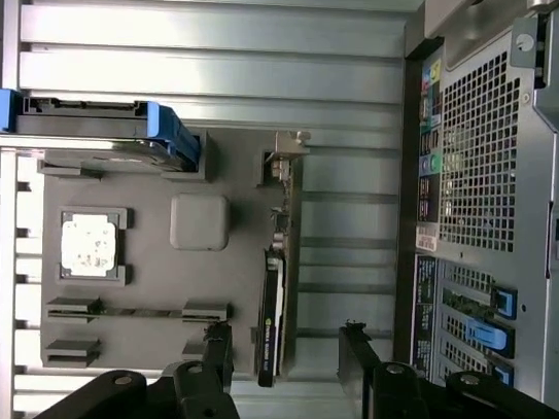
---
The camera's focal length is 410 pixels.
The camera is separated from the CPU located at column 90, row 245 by thirty-two centimetres.
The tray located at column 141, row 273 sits thirty-four centimetres from the camera.
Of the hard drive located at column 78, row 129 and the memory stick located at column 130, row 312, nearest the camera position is the hard drive.
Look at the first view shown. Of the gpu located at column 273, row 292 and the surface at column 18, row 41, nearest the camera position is the gpu located at column 273, row 292.
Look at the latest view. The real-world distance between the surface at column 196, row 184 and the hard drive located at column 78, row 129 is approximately fifteen centimetres.
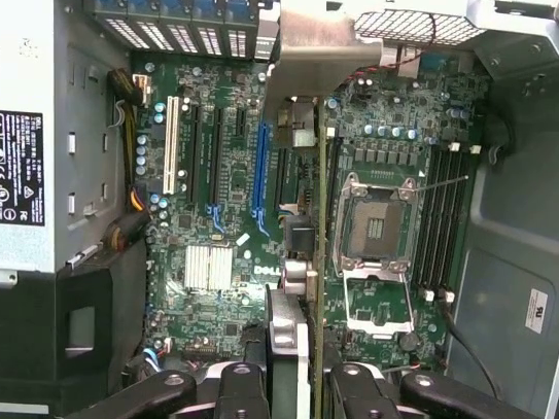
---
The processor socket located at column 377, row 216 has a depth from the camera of thirty-nine centimetres.
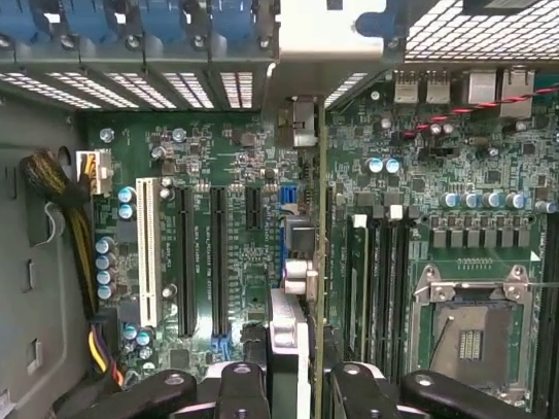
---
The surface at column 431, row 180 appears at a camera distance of twenty-five centimetres.
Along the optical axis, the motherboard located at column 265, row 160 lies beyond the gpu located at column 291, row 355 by twelve centimetres.
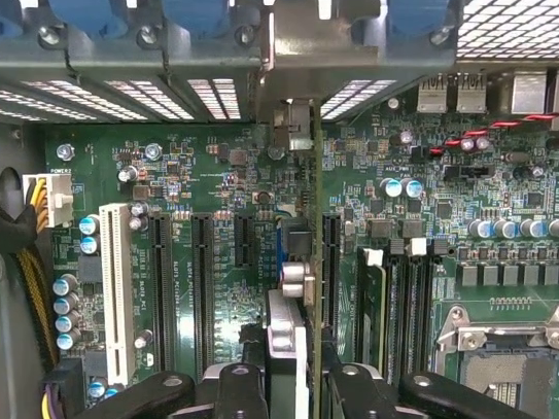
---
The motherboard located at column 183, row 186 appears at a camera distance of nineteen centimetres.
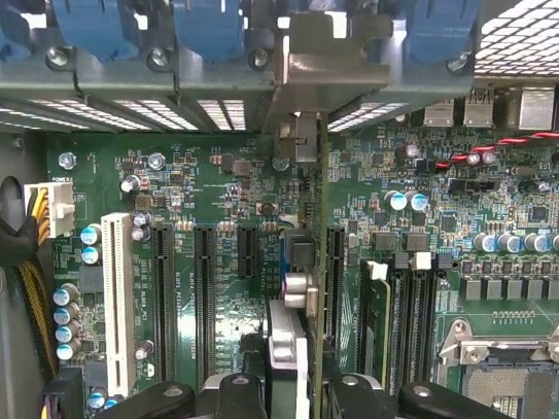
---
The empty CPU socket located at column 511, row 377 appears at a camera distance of twenty-one centimetres.
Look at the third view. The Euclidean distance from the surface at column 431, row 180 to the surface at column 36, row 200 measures twenty-one centimetres.
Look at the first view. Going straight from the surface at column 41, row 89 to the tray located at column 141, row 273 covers eighteen centimetres.
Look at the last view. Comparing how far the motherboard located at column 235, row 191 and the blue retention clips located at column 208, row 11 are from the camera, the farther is the motherboard.
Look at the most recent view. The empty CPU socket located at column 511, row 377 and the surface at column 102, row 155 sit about twenty-three centimetres from each other.
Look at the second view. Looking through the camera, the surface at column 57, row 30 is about twenty-two centimetres away.
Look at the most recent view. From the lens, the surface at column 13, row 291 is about seventeen centimetres away.
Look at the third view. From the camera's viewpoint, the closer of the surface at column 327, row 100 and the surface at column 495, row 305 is the surface at column 327, row 100.
